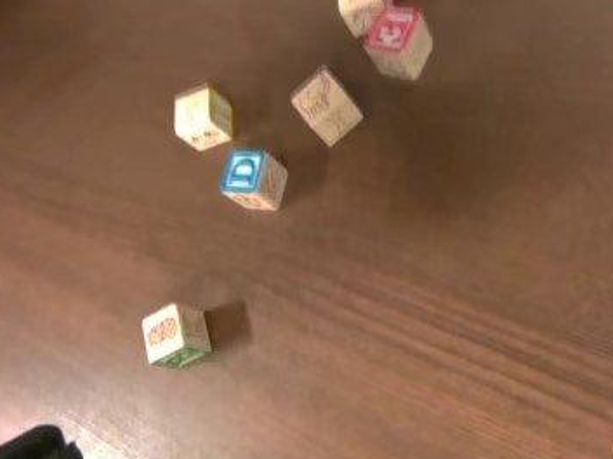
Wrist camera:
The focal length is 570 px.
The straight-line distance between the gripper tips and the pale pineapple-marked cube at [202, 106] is 35.6 centimetres.
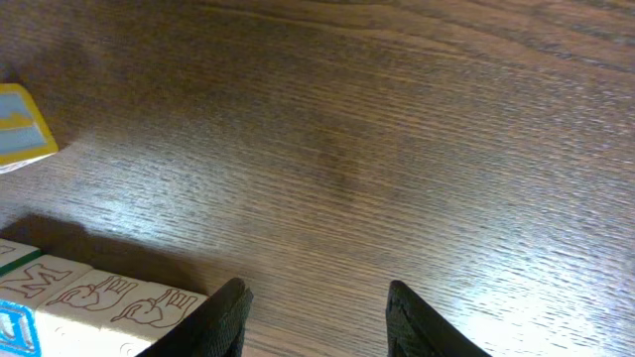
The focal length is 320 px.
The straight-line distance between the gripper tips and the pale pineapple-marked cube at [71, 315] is 10.5 centimetres.
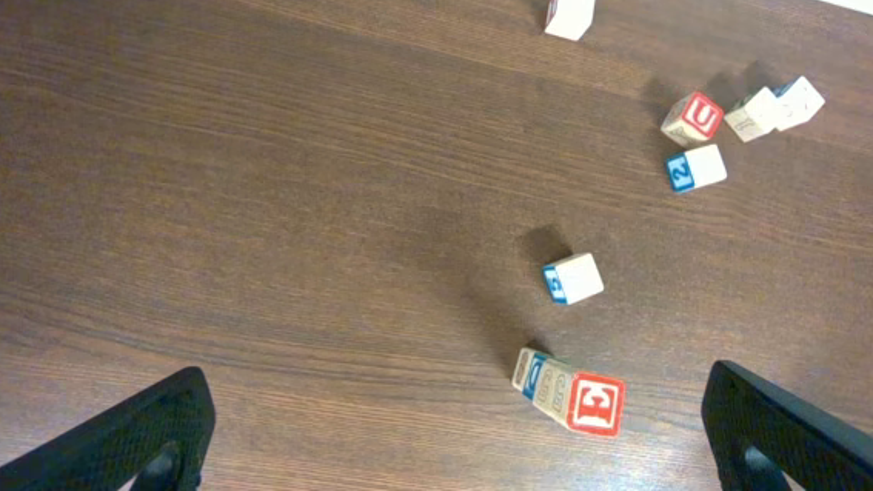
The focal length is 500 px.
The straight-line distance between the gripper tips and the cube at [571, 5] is 38.2 centimetres.
